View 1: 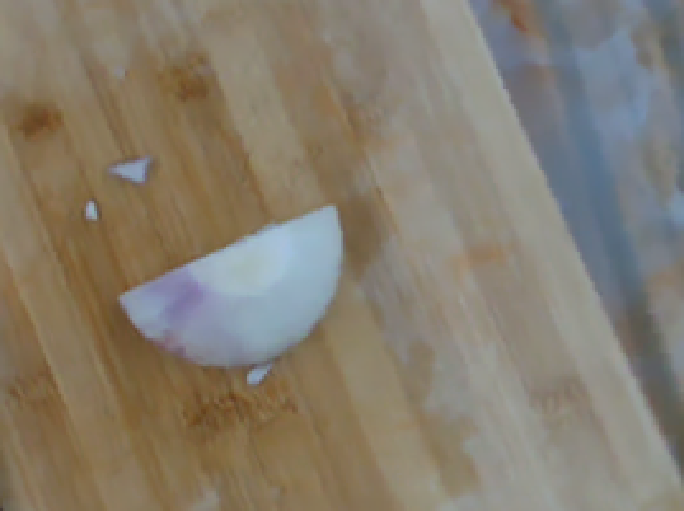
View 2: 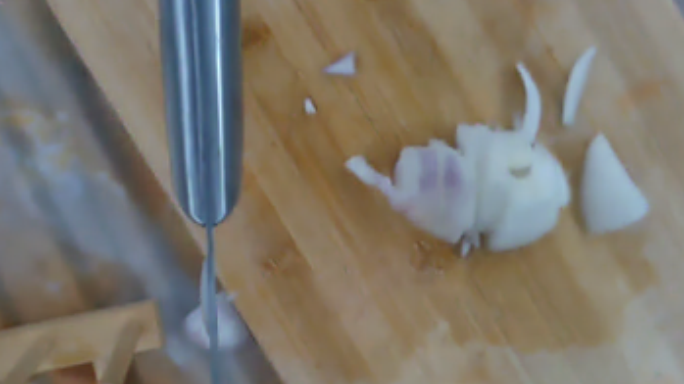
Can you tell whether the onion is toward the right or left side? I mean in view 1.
left

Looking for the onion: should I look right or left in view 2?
right

